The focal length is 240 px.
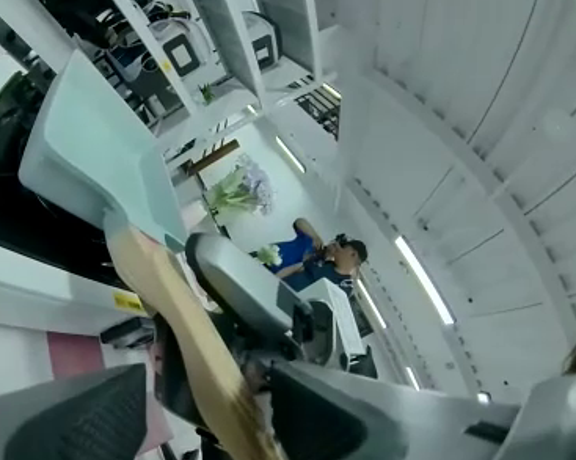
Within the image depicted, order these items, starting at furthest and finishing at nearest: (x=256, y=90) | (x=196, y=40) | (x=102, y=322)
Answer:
(x=256, y=90), (x=196, y=40), (x=102, y=322)

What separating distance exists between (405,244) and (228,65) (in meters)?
2.620

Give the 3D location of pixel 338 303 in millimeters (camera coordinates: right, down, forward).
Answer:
(45, 62, 204)

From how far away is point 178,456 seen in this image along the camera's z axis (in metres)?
0.819

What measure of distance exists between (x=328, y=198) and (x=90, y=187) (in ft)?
16.609

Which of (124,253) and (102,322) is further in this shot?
(102,322)

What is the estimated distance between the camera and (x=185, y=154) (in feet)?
4.711

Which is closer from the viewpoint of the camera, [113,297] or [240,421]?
[240,421]

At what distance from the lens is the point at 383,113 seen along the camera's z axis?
268.4 cm

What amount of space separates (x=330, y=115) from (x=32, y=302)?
5.365 meters

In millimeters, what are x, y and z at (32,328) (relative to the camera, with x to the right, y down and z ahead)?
(-200, 79, 108)

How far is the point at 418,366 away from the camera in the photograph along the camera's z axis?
15.137ft

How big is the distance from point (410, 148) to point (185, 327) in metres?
3.061

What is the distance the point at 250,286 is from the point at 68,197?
11.5 cm

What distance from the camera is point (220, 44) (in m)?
1.348

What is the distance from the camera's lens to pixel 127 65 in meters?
1.291

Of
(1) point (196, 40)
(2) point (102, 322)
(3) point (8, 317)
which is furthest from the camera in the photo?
(1) point (196, 40)

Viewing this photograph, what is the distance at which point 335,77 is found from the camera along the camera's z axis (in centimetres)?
162.9

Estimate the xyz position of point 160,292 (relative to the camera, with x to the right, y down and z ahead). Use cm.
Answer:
(-5.8, 3.0, 9.7)

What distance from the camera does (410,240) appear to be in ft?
11.571

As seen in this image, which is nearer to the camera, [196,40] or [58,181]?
[58,181]

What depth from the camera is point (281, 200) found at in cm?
511.3

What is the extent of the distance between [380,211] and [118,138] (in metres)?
4.018
